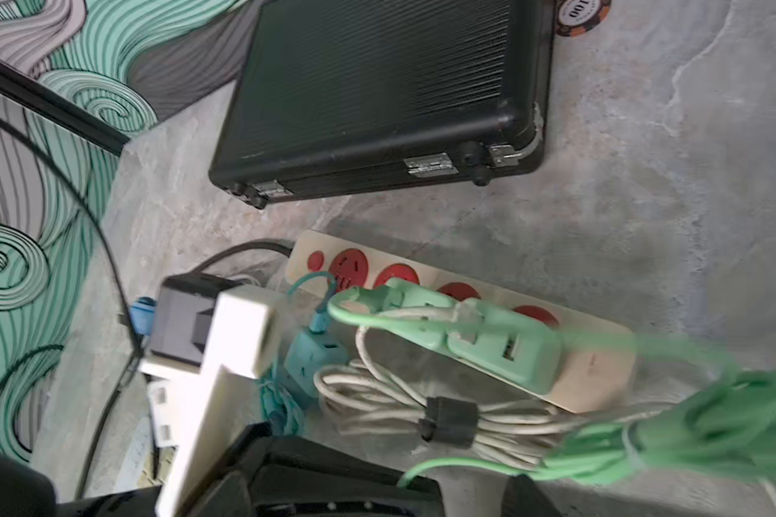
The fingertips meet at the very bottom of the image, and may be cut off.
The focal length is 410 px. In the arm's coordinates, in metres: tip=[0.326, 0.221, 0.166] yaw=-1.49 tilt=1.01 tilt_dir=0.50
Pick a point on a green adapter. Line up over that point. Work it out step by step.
Green adapter: at (502, 347)
Where the gripper would land: (537, 481)
Offset right in the image ~ 0.012 m, ignoring height (the point only appears left of the landing spot because of the viewpoint)
Offset up in the image ~ 0.049 m
Image right, in the arm's axes = (cos(yaw), sin(yaw)) = (cos(-1.49), sin(-1.49)) = (0.081, -0.997)
Image up, in the arm's axes = (-sin(yaw), cos(yaw)) = (0.997, 0.081)
Move = offset right * image right + offset up * image up = 0.012 * (0.081, -0.997) + 0.049 * (0.997, 0.081) = (0.050, -0.008) m
Goal = tip + move = (0.326, 0.221) + (0.050, -0.008) = (0.376, 0.213) m
Length of the move = sqrt(0.050**2 + (-0.008)**2) = 0.051 m
Lined up before the move (within 0.02 m)? 0.051 >= 0.02, so no
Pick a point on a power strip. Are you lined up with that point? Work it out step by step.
Power strip: at (595, 375)
Where the gripper would land: (537, 481)
Offset right in the image ~ 0.041 m
Offset up in the image ~ 0.044 m
Image right, in the arm's axes = (cos(yaw), sin(yaw)) = (cos(-1.49), sin(-1.49)) = (0.081, -0.997)
Image up, in the arm's axes = (-sin(yaw), cos(yaw)) = (0.997, 0.081)
Move = offset right * image right + offset up * image up = 0.041 * (0.081, -0.997) + 0.044 * (0.997, 0.081) = (0.047, -0.037) m
Goal = tip + move = (0.326, 0.221) + (0.047, -0.037) = (0.373, 0.184) m
Length of the move = sqrt(0.047**2 + (-0.037)**2) = 0.060 m
Lined up (within 0.02 m)? 0.060 >= 0.02, so no
